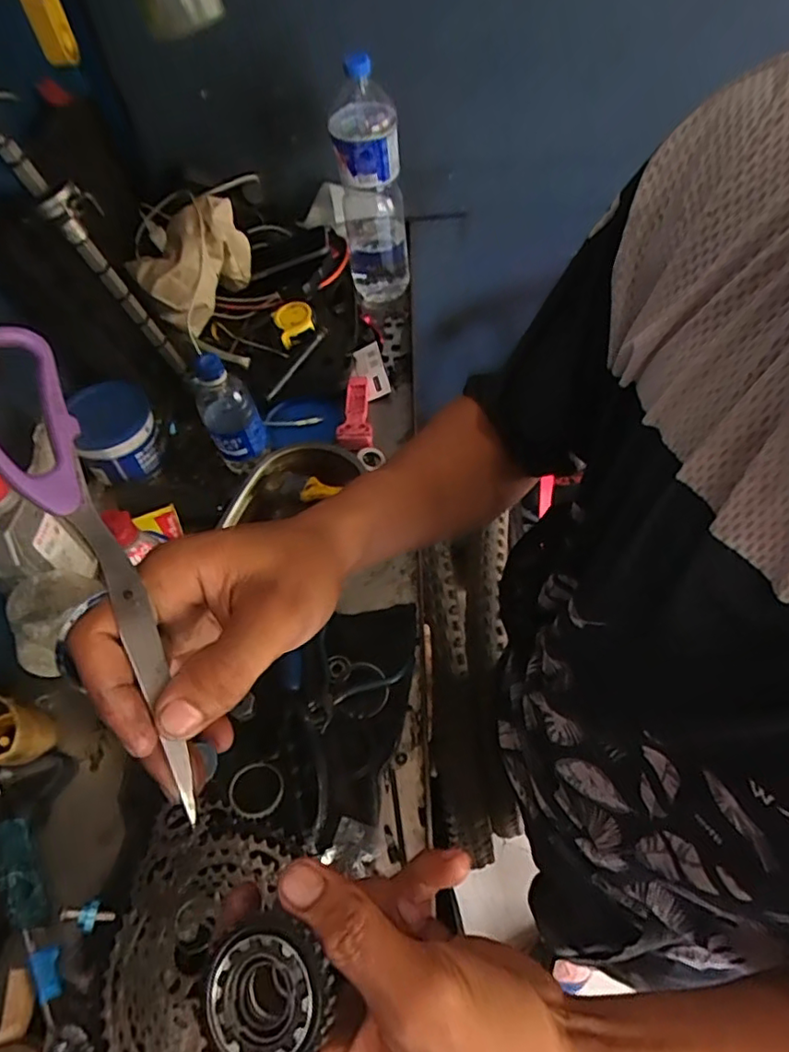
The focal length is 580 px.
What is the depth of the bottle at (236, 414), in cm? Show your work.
Edges: (199, 354), (254, 465)
True size: about 14.7 cm
Apparent size = sqrt((254 - 199)^2 + (465 - 354)^2) = 124 px
Distance from the camera = focal length * true size / apparent size = 580 * 14.7 / 124 = 68.8 cm
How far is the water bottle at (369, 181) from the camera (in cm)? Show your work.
Edges: (356, 53), (375, 307)
True size: about 36.0 cm
Apparent size = sqrt((375 - 356)^2 + (307 - 53)^2) = 255 px
Distance from the camera = focal length * true size / apparent size = 580 * 36.0 / 255 = 81.9 cm
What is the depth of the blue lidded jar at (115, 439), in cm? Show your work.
Edges: (105, 382), (128, 482)
True size: about 12.9 cm
Apparent size = sqrt((128 - 105)^2 + (482 - 382)^2) = 103 px
Distance from the camera = focal length * true size / apparent size = 580 * 12.9 / 103 = 72.6 cm
